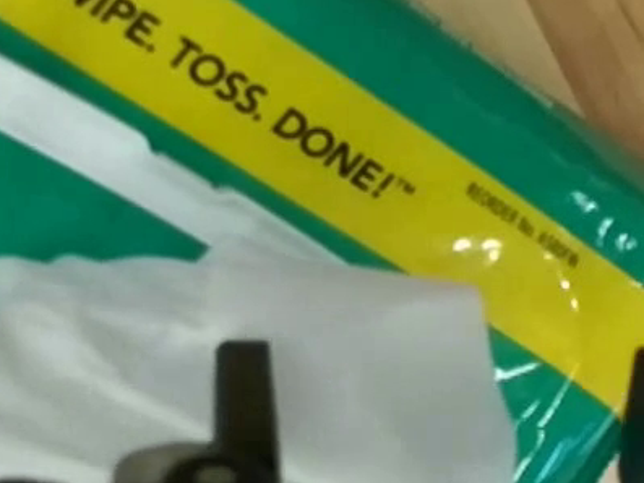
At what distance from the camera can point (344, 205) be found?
0.662ft

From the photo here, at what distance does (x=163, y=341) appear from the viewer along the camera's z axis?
0.17m

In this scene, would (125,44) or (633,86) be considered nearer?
(125,44)

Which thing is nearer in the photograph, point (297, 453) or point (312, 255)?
point (297, 453)

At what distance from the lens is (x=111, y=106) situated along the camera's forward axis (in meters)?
0.19

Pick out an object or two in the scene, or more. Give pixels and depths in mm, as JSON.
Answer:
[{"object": "crumpled white wipe", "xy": [375, 396], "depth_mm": 168}]

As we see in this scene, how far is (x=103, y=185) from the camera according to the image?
0.615 ft

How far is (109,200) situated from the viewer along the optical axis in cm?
18.9

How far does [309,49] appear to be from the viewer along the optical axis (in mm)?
195

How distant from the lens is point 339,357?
0.555ft

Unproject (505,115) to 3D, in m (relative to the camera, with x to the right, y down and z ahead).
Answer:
(0.032, -0.022, 0.212)

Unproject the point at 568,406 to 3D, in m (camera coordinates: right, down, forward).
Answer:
(0.046, 0.031, 0.225)

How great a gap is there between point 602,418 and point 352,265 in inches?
2.45

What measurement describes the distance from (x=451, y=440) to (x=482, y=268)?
1.94 inches

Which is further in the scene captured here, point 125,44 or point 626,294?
point 626,294

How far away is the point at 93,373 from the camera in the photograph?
0.17m

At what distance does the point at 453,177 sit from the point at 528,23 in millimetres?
64

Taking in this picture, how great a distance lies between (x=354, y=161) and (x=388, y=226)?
0.01m
